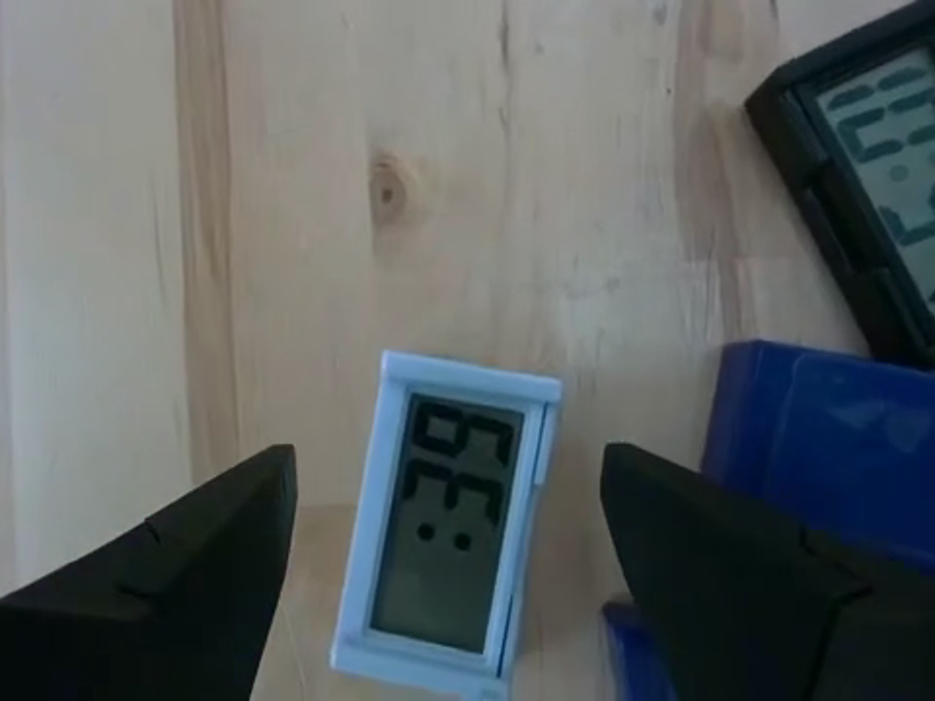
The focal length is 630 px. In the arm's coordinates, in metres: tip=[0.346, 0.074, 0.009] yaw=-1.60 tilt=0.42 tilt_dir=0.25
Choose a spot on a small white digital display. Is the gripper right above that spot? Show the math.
Small white digital display: pixel (447, 526)
Going straight down, the gripper lands at: (455, 461)
Gap right in the picture ≈ -0.002 m
Gap up in the picture ≈ -0.012 m
Picture right, in the arm's axes = (cos(yaw), sin(yaw)) = (cos(-1.60), sin(-1.60)) = (-0.029, -1.000)
Picture up, in the arm's axes = (-sin(yaw), cos(yaw)) = (1.000, -0.029)
Move = gap right * picture right + gap up * picture up = -0.002 * (-0.029, -1.000) + (-0.012) * (1.000, -0.029) = (-0.012, 0.002) m
Target = tip + move = (0.346, 0.074) + (-0.012, 0.002) = (0.334, 0.076) m
Length of the move = sqrt((-0.012)^2 + 0.002^2) = 0.012 m
Lined up (within 0.02 m)? 0.012 < 0.02, so yes
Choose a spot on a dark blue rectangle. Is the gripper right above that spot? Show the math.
Dark blue rectangle: pixel (858, 458)
Going straight down, the gripper lands at: (455, 461)
Gap right in the picture ≈ 0.069 m
Gap up in the picture ≈ 0.001 m
Picture right, in the arm's axes = (cos(yaw), sin(yaw)) = (cos(-1.60), sin(-1.60)) = (-0.029, -1.000)
Picture up, in the arm's axes = (-sin(yaw), cos(yaw)) = (1.000, -0.029)
Move = gap right * picture right + gap up * picture up = 0.069 * (-0.029, -1.000) + 0.001 * (1.000, -0.029) = (-0.001, -0.069) m
Target = tip + move = (0.346, 0.074) + (-0.001, -0.069) = (0.345, 0.005) m
Length of the move = sqrt((-0.001)^2 + (-0.069)^2) = 0.069 m
Lined up (within 0.02 m)? 0.069 >= 0.02, so no
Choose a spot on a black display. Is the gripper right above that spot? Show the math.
Black display: pixel (908, 176)
Going straight down, the gripper lands at: (455, 461)
Gap right in the picture ≈ 0.081 m
Gap up in the picture ≈ 0.050 m
Picture right, in the arm's axes = (cos(yaw), sin(yaw)) = (cos(-1.60), sin(-1.60)) = (-0.029, -1.000)
Picture up, in the arm's axes = (-sin(yaw), cos(yaw)) = (1.000, -0.029)
Move = gap right * picture right + gap up * picture up = 0.081 * (-0.029, -1.000) + 0.050 * (1.000, -0.029) = (0.048, -0.082) m
Target = tip + move = (0.346, 0.074) + (0.048, -0.082) = (0.394, -0.008) m
Length of the move = sqrt(0.048^2 + (-0.082)^2) = 0.095 m
Lined up (within 0.02 m)? 0.095 >= 0.02, so no
